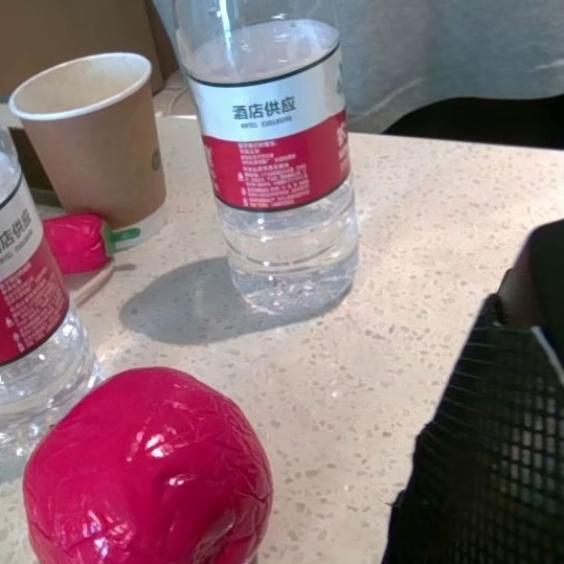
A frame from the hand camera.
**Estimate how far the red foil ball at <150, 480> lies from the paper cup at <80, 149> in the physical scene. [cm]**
21.9 cm.

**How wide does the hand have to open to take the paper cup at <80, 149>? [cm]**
6.5 cm.

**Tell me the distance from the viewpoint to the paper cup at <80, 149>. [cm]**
35.9 cm.

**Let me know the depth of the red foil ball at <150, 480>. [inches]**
7.6 in.

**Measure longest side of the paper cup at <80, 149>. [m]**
0.111 m.

